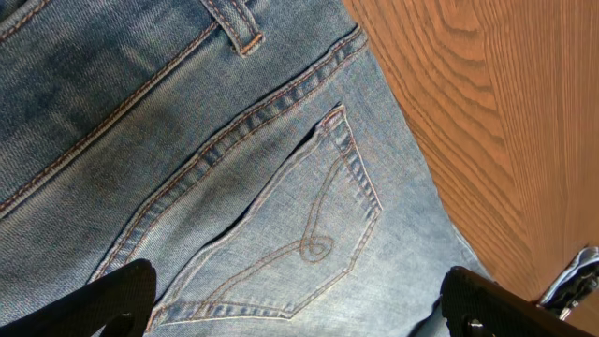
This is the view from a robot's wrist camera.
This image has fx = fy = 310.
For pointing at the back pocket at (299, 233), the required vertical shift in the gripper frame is down.
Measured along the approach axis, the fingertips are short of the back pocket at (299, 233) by 10.7 cm.
